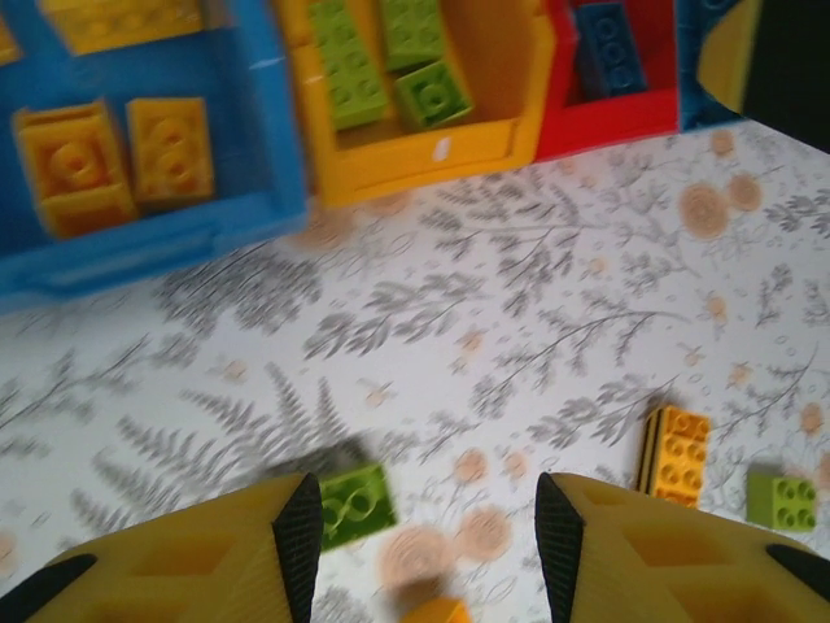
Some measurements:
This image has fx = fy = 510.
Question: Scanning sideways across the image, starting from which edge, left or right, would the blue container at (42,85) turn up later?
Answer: Right.

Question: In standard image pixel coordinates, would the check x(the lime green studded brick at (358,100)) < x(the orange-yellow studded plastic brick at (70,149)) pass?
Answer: No.

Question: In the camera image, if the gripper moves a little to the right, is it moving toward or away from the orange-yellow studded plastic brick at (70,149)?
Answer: Away from.

